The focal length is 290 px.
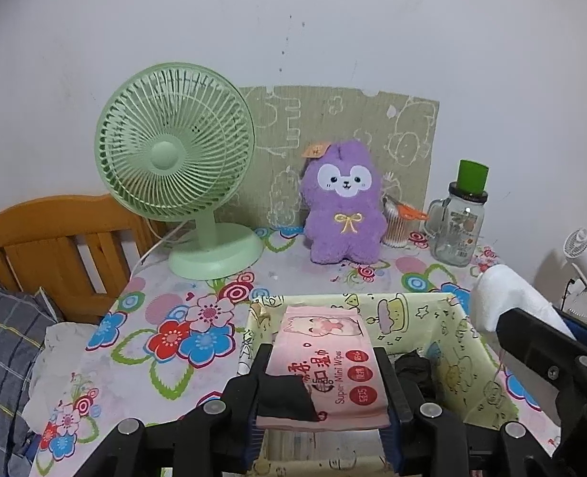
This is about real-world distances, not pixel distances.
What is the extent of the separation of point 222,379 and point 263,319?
104mm

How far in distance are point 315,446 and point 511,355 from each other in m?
0.199

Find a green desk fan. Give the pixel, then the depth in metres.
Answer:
(174,154), 0.321 metres

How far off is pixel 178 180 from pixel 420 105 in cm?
45.2

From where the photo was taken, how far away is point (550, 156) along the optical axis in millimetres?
496

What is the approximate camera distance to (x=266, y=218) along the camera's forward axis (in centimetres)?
61.7

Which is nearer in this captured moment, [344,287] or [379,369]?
[379,369]

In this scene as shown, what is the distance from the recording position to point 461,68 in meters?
0.444

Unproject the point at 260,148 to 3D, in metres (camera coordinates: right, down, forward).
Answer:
(-0.066, -0.175, 0.551)

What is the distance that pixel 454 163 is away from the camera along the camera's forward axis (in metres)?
0.541

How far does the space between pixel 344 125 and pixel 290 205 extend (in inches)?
7.66

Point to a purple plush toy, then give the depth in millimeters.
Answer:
[346, 202], 467 millimeters

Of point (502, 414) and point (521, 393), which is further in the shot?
point (521, 393)

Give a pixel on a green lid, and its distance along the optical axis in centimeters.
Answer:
(473, 177), 41.2 centimeters

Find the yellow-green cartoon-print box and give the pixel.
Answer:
[465,326]

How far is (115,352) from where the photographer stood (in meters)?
0.316

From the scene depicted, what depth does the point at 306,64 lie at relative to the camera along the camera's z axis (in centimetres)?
47.1

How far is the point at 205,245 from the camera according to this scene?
49.8 centimetres

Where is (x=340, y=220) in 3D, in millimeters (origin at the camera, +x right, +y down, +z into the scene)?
(76, -29, 467)

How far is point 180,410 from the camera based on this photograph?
0.252 m

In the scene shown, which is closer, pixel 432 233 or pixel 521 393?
pixel 521 393
